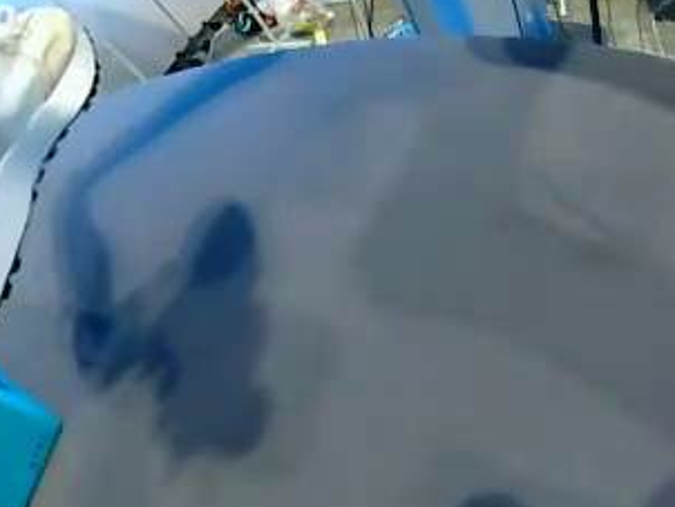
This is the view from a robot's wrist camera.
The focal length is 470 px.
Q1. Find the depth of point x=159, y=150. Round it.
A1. about 70 cm

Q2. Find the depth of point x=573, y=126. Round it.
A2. about 44 cm

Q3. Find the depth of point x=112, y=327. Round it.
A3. about 53 cm

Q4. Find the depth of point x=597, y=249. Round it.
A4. about 36 cm

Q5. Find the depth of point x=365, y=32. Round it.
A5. about 208 cm

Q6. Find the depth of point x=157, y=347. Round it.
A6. about 48 cm

